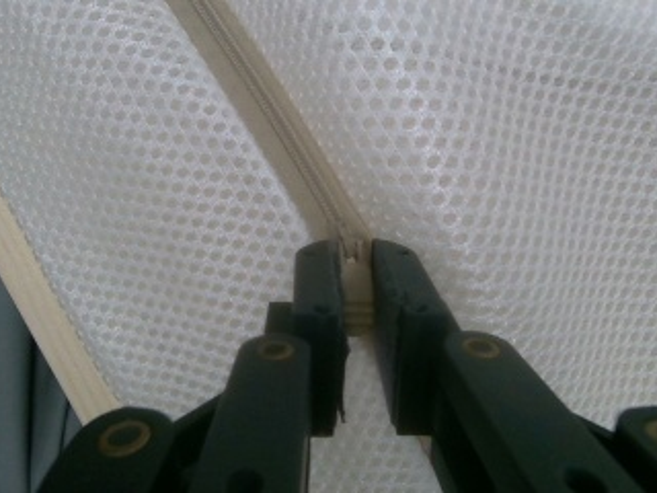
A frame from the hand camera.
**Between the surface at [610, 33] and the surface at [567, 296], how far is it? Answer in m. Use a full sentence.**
Taking depth into account, the surface at [567, 296] and the surface at [610, 33] are 0.079 m apart.

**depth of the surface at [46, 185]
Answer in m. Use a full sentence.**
The z-distance from the camera to the surface at [46, 185] is 0.131 m.

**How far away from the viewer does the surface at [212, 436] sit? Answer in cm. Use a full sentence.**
Along the camera's viewing axis, the surface at [212, 436] is 5.2 cm out.

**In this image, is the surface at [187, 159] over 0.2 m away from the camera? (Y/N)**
N

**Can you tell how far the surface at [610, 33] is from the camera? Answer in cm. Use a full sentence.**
In camera coordinates, the surface at [610, 33] has a depth of 13.4 cm.

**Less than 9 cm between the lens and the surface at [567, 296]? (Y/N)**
N

